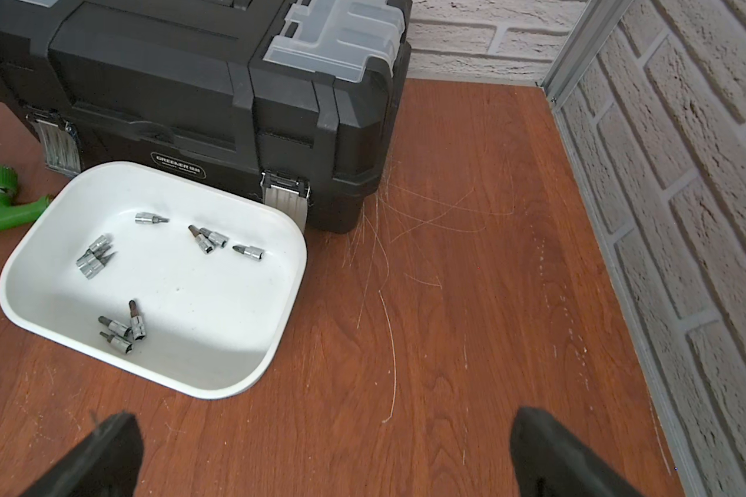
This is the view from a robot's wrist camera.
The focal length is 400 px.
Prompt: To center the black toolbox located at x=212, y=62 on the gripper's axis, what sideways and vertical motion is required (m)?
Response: left: 0.095, up: 0.045

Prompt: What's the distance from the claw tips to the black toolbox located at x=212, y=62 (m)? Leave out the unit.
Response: 0.286

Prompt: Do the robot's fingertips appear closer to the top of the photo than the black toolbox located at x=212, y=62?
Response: no

